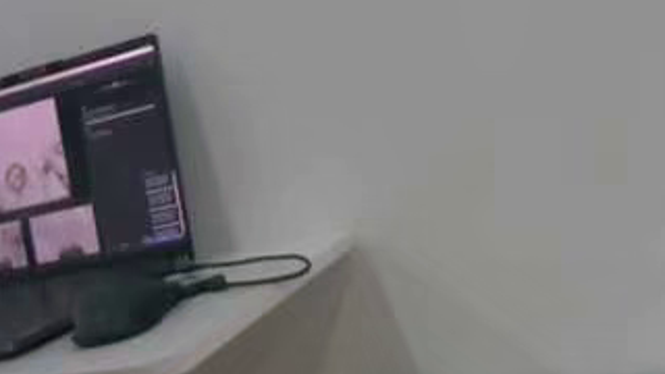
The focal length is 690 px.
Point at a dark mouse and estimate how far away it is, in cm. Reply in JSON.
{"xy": [121, 308], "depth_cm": 52.7}
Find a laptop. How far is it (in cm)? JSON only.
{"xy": [50, 140], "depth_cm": 80.8}
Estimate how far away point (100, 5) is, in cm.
79.4
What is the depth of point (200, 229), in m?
0.816
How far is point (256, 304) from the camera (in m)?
0.546
